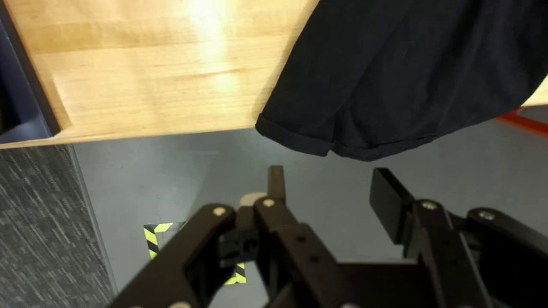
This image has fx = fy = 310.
the shirt at (385, 86) depth from viewpoint: 0.35m.
the spot at (283, 29) depth: 0.32m.
the spot at (242, 14) depth: 0.31m.
the spot at (151, 175) distance from the shirt at (385, 86): 1.36m.
est. distance the spot at (116, 180) to the spot at (498, 163): 1.87m.
the spot at (242, 14) distance from the spot at (283, 29): 0.04m.
Distance (the spot at (21, 193), the spot at (472, 149)): 2.17m.
sensor-to-spot at (21, 193) distance: 1.49m.
